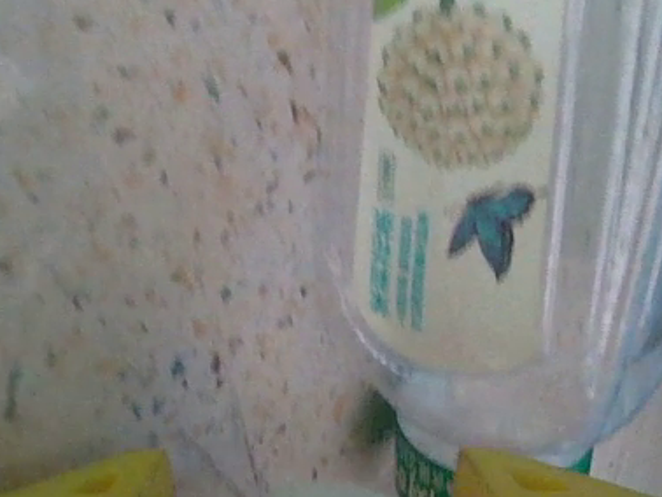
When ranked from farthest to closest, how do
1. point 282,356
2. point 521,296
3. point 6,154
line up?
point 282,356, point 521,296, point 6,154

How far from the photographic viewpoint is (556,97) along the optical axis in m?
0.087

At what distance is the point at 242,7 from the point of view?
104 millimetres

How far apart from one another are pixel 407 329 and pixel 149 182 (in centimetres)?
4.6

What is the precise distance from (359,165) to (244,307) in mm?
30

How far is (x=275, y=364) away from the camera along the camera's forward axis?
0.123 meters

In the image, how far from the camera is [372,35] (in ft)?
0.321

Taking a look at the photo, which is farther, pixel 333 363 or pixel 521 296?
pixel 333 363

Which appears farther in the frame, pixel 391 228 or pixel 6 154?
pixel 391 228

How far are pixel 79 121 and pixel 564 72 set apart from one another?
0.061m

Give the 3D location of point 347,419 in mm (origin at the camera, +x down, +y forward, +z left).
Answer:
(36, 145, -3)

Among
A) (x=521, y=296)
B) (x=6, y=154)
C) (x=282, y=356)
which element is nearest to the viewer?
(x=6, y=154)

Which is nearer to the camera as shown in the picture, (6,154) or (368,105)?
(6,154)

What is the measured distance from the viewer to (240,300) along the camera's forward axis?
11.3 centimetres

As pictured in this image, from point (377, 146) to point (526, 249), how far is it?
0.026m

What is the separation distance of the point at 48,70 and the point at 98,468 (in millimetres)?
48

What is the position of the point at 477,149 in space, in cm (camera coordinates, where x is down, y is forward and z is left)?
(-1.3, 9.3, -2.0)

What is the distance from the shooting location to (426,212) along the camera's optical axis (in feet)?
0.329

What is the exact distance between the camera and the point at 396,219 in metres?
0.104

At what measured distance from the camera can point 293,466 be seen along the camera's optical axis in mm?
131

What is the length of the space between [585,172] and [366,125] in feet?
0.104

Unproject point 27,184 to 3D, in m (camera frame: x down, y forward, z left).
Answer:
(-0.008, 0.080, 0.036)

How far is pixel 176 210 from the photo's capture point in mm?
100
